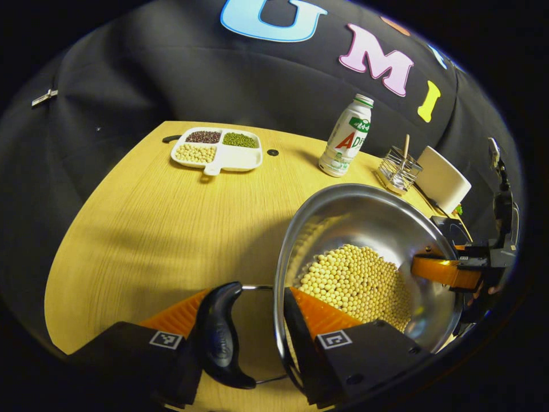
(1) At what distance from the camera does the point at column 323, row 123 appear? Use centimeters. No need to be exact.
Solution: 58 centimeters
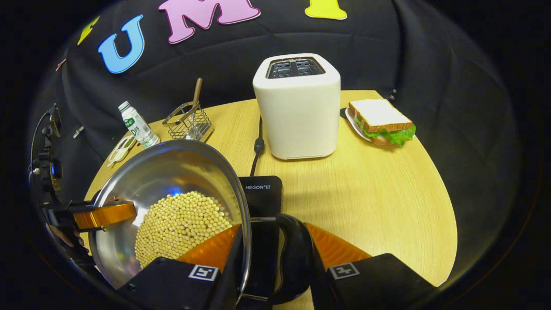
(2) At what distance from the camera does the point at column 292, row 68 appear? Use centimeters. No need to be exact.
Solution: 27 centimeters
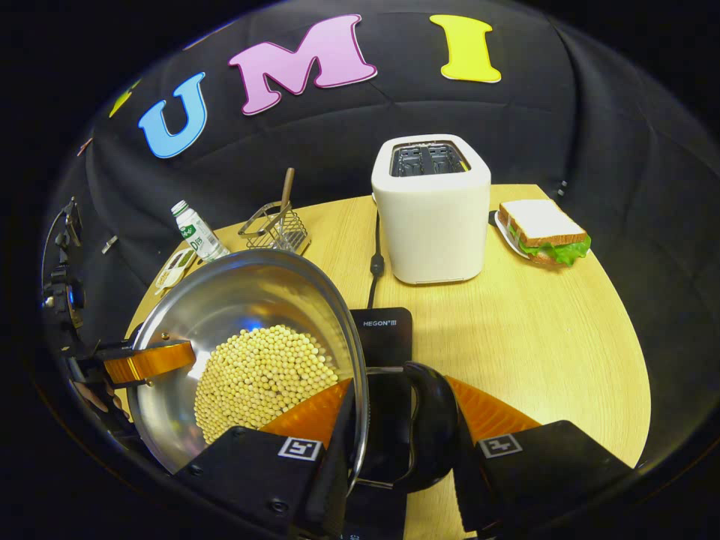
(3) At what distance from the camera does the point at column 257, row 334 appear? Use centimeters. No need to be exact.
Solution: 22 centimeters
